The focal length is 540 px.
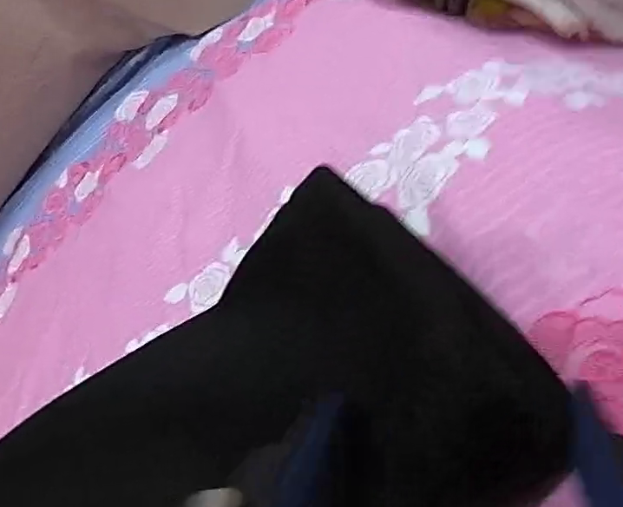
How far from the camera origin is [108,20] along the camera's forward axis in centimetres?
40.9

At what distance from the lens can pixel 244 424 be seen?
14.3 centimetres

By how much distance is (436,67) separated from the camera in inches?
8.38

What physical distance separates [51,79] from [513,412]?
1.523 feet

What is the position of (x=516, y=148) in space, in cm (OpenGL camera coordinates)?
(6.5, 3.4, -16.0)

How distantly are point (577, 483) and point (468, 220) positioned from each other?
0.084 meters

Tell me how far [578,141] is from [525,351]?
0.255ft

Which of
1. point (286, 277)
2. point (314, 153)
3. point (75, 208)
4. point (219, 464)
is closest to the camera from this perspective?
point (219, 464)

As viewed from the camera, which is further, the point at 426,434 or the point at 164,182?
the point at 164,182

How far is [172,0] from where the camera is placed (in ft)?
1.306

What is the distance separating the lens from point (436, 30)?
0.241 m

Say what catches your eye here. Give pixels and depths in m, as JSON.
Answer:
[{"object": "pants", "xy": [369, 355], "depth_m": 0.135}]

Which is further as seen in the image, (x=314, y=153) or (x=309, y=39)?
(x=309, y=39)

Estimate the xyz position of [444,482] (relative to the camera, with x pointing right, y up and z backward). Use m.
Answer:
(0.027, -0.049, -0.104)

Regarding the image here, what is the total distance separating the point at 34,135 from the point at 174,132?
22.6 cm

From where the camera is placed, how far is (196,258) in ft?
0.734

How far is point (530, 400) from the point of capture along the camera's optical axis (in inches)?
4.03

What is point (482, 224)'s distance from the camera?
147 millimetres
